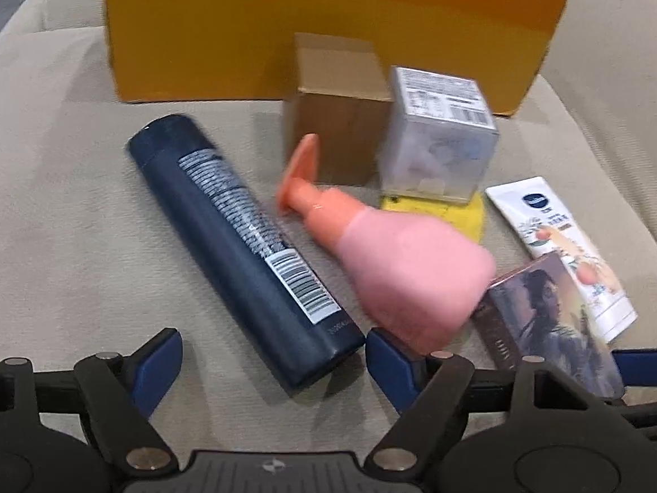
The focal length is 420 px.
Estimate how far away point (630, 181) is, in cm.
29.3
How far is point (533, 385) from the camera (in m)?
0.076
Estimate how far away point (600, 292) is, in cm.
16.5
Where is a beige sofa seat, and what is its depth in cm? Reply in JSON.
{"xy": [18, 227], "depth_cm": 18.3}
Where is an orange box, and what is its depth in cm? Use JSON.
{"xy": [316, 24], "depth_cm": 21.2}
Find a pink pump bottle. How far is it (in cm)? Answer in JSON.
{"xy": [401, 260], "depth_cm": 14.9}
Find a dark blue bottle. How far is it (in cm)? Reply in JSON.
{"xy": [238, 249], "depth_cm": 15.0}
